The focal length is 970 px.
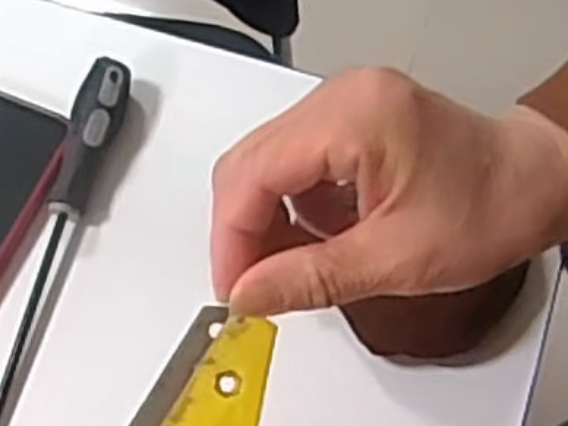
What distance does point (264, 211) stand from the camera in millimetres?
293

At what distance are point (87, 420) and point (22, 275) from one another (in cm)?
8.4

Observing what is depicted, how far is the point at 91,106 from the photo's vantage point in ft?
1.740

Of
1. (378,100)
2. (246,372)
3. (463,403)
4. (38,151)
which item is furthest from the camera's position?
(38,151)

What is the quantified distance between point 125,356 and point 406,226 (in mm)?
273

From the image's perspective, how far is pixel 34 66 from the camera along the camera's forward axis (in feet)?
1.907

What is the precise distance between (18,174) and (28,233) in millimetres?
37

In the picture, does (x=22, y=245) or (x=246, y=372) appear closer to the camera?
(x=246, y=372)

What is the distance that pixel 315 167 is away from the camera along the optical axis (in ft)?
0.930

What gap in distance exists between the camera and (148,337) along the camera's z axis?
52.8 cm

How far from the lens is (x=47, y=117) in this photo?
0.547m

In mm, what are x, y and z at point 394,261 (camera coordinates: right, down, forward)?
(33, 14, 289)

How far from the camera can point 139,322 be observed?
529 millimetres

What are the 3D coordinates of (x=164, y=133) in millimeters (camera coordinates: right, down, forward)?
(-68, -45, 557)

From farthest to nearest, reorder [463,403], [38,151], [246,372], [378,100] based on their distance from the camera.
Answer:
1. [38,151]
2. [463,403]
3. [246,372]
4. [378,100]

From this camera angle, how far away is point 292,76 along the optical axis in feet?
1.860

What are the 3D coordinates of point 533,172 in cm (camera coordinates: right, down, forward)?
(7.6, -1.3, 29.7)

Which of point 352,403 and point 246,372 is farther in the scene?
point 352,403

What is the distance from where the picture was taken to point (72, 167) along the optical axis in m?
0.525

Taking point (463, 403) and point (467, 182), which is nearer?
point (467, 182)

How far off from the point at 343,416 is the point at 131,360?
0.387 feet

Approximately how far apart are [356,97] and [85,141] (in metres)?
0.279

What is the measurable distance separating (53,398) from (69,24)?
0.225 meters
